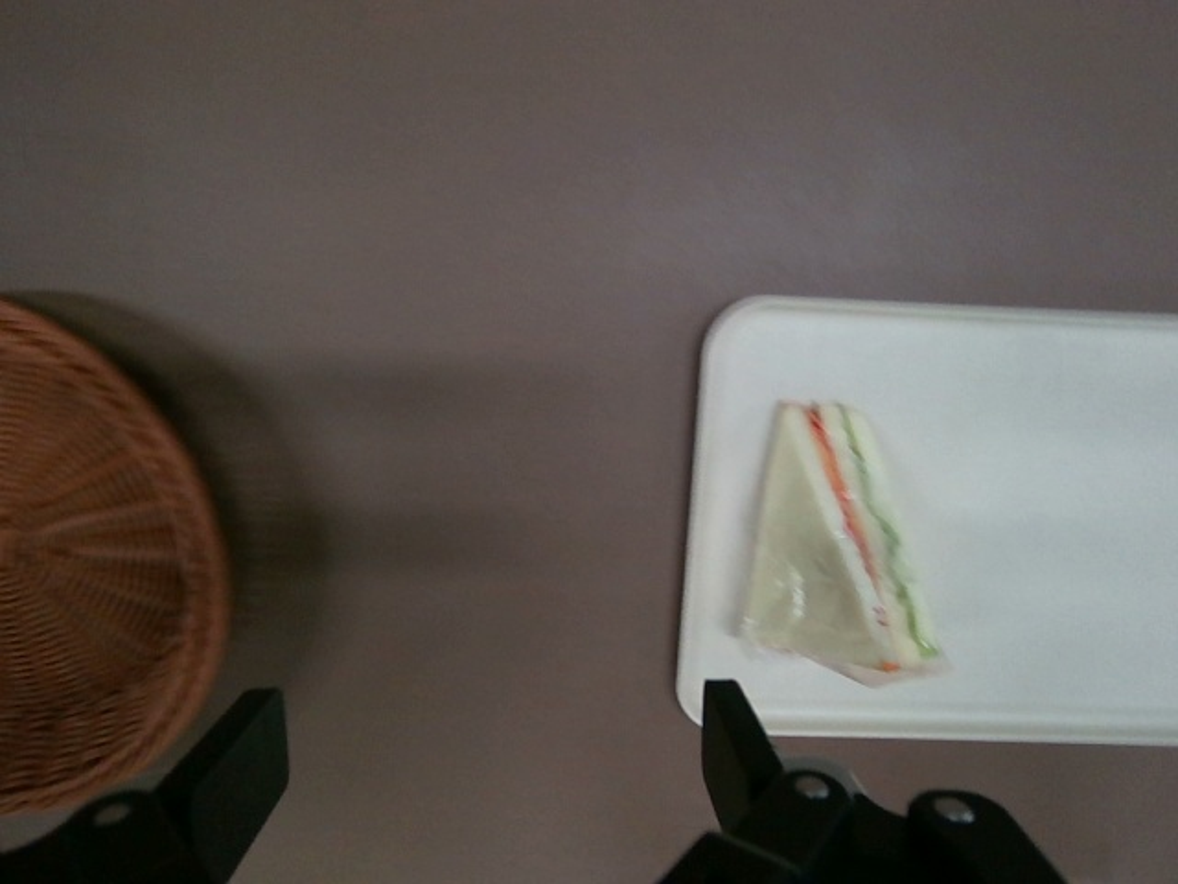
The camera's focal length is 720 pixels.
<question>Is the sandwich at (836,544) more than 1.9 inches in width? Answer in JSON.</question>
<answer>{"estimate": true}</answer>
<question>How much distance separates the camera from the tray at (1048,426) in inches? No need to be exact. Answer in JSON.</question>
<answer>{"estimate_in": 16}</answer>
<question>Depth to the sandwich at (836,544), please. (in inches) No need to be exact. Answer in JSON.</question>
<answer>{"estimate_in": 17}</answer>
